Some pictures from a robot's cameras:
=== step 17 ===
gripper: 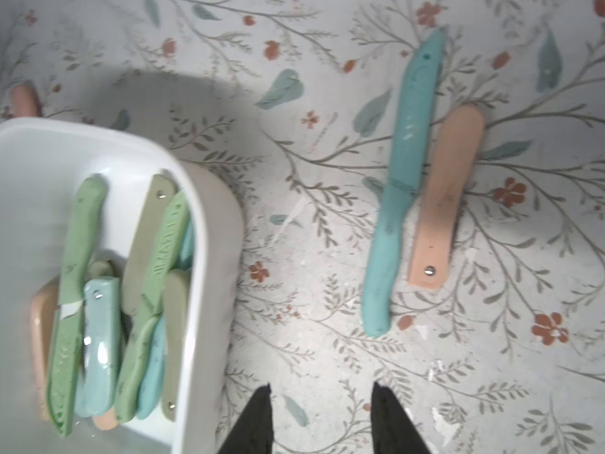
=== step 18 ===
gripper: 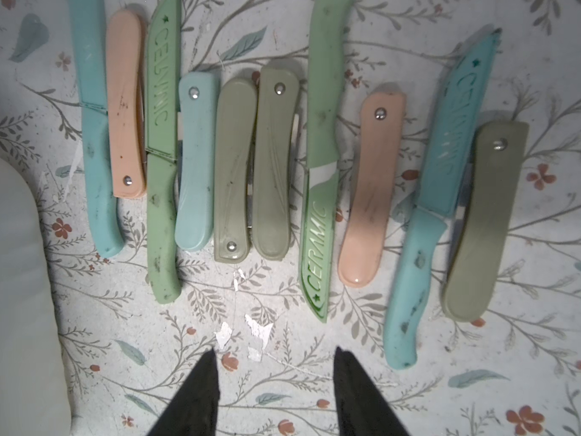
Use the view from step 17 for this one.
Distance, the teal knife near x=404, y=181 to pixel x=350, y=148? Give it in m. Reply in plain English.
Measured in 3D, the distance from the teal knife near x=404, y=181 to pixel x=350, y=148 is 0.04 metres.
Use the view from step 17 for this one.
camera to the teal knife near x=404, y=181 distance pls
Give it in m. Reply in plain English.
In camera coordinates, the teal knife near x=404, y=181 has a depth of 0.18 metres.
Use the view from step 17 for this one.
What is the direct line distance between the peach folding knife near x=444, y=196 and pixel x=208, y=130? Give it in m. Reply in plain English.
In the real scene, the peach folding knife near x=444, y=196 and pixel x=208, y=130 are separated by 0.16 metres, point to point.
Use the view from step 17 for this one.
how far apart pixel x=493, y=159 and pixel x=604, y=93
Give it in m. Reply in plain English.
The actual distance between pixel x=493, y=159 and pixel x=604, y=93 is close to 0.06 metres.
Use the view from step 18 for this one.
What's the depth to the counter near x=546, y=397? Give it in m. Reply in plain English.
Seen from the camera, the counter near x=546, y=397 lies at a depth of 0.17 metres.
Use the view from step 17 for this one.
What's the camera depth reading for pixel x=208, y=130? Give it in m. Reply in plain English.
The range from the camera to pixel x=208, y=130 is 0.22 metres.
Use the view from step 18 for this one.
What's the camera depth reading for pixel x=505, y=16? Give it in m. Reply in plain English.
Pixel x=505, y=16 has a depth from the camera of 0.14 metres.
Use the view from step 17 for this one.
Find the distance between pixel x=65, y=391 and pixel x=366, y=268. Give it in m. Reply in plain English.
The actual distance between pixel x=65, y=391 and pixel x=366, y=268 is close to 0.23 metres.
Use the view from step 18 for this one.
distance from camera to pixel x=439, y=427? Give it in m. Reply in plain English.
The estimated depth of pixel x=439, y=427 from the camera is 0.19 metres.
